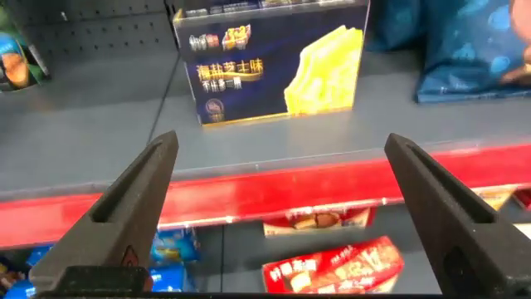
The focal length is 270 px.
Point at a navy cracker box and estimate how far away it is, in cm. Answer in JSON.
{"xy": [271, 50], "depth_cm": 25.6}
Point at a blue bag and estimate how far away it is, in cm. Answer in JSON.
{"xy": [476, 69], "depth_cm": 26.8}
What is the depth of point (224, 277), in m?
0.573
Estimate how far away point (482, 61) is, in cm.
26.2
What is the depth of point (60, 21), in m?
0.422
